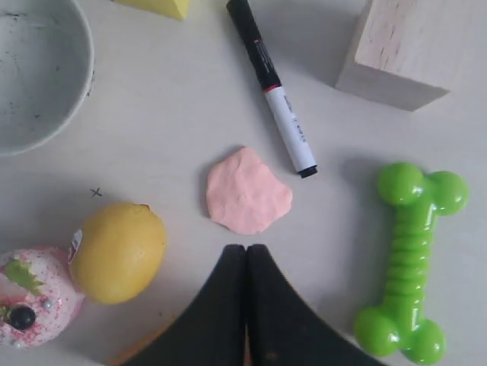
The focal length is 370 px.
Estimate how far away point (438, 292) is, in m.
0.275
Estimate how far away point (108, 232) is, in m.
0.238
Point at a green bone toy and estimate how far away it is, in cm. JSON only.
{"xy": [389, 327], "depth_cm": 24.9}
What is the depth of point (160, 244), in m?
0.255
